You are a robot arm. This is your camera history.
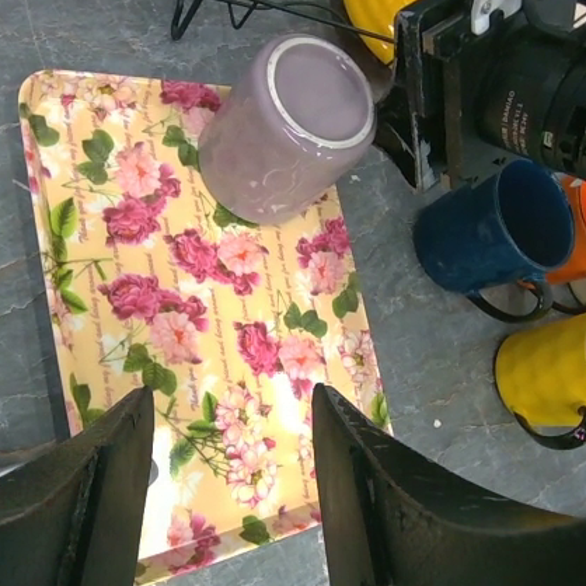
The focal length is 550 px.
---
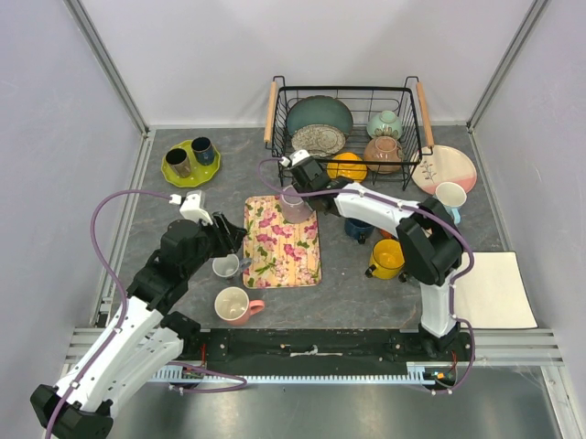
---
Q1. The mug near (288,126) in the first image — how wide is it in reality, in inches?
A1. 3.1 in.

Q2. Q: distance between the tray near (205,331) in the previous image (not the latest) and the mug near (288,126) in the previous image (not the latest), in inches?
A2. 5.1 in.

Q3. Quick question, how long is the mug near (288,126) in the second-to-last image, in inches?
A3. 4.5 in.

